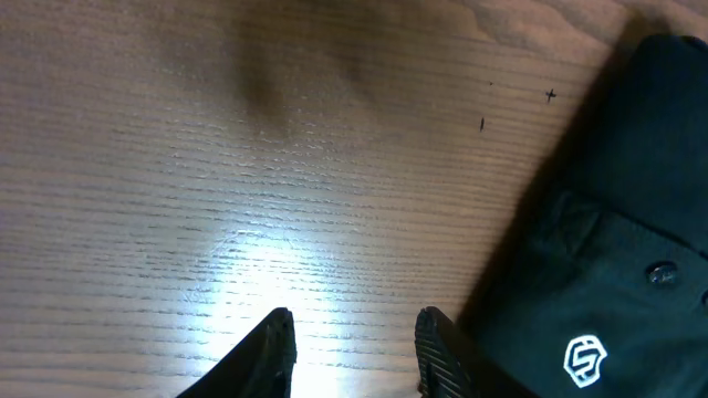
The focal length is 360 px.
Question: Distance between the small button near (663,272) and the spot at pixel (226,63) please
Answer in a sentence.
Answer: The 3D distance between the small button near (663,272) and the spot at pixel (226,63) comes to 19.8 cm.

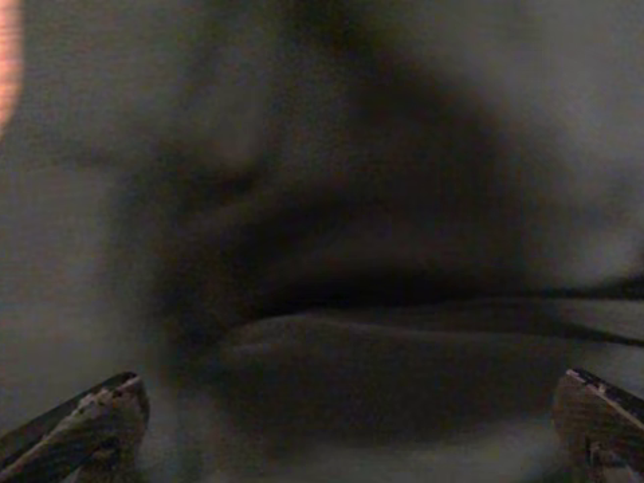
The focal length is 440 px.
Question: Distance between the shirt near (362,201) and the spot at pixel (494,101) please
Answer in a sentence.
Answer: The 3D distance between the shirt near (362,201) and the spot at pixel (494,101) comes to 5.9 cm.

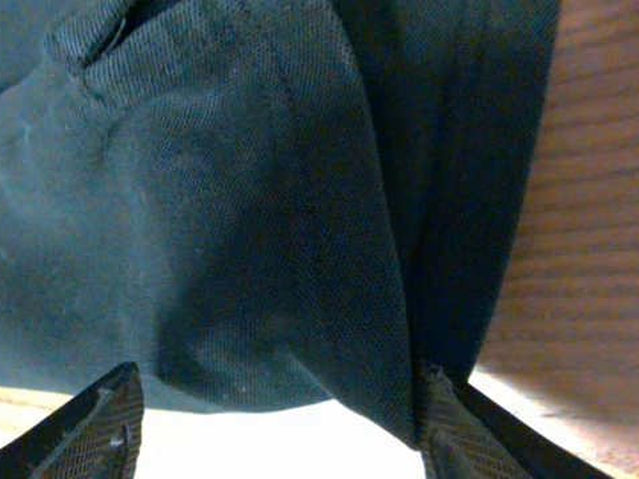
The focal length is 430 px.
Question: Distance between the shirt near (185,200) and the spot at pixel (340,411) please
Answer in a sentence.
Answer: The 3D distance between the shirt near (185,200) and the spot at pixel (340,411) comes to 7.3 cm.

